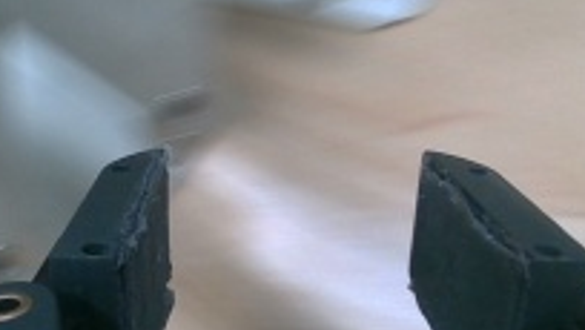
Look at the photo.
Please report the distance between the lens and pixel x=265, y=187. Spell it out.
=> sixteen centimetres
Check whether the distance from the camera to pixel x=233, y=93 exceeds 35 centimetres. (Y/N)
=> N
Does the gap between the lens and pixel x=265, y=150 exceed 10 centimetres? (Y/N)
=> Y
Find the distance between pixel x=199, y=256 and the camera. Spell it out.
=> fifteen centimetres
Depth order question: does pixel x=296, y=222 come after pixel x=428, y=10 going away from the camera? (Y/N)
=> N
